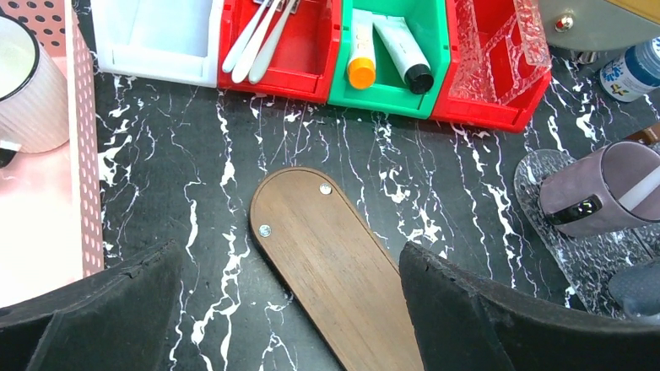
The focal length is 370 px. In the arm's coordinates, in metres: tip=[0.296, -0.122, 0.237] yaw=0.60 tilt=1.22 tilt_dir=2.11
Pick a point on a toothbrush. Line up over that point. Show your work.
Toothbrush: pixel (234, 55)
Spot straight below the gripper: (256, 297)
Error right in the image ≈ -0.033 m
Error up in the image ≈ 0.228 m
Image right, in the arm's axes = (cos(yaw), sin(yaw)) = (cos(0.60), sin(0.60)) = (0.825, 0.565)
Image up, in the arm's axes = (-sin(yaw), cos(yaw)) = (-0.565, 0.825)
Move = error right × image right + error up × image up = -0.033 × (0.825, 0.565) + 0.228 × (-0.565, 0.825) = (-0.156, 0.169) m
Goal = tip + move = (0.296, -0.122) + (-0.156, 0.169) = (0.140, 0.047) m
Length of the move = √((-0.156)² + 0.169²) = 0.230 m
Already lined up (within 0.02 m)? 0.230 ≥ 0.02, so no
